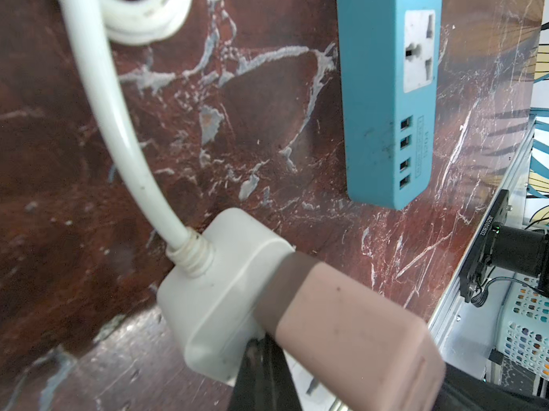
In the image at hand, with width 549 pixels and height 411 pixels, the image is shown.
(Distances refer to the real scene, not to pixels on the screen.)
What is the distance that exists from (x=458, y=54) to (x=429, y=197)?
4.99 inches

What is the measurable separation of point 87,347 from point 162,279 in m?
0.031

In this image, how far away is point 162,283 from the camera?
102 mm

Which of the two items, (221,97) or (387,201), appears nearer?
(221,97)

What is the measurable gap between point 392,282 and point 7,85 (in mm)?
276

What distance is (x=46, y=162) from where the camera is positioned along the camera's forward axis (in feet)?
0.236

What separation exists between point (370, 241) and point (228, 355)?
0.503ft

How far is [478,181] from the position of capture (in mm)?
385

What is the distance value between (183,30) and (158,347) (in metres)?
0.113

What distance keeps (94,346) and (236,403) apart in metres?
0.058

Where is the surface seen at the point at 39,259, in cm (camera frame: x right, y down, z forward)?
(-6.9, 1.5, 7.6)

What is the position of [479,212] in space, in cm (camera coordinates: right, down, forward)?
(31.1, 0.9, 42.1)

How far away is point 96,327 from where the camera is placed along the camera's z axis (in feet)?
0.294

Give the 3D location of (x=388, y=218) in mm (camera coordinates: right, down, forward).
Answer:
(93, 10, 224)

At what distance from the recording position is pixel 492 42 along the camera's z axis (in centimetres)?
31.2

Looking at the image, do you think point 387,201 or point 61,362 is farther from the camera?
point 387,201

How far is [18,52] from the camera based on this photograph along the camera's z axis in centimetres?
6.4

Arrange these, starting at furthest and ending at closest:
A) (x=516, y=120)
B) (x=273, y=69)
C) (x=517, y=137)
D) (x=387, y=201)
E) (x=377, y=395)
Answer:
1. (x=517, y=137)
2. (x=516, y=120)
3. (x=387, y=201)
4. (x=273, y=69)
5. (x=377, y=395)

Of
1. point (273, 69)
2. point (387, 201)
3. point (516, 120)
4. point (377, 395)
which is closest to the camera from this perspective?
point (377, 395)

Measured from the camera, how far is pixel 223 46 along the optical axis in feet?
0.328

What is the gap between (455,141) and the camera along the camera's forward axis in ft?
0.965

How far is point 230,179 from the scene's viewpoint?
4.49 inches

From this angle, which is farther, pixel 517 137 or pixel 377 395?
pixel 517 137
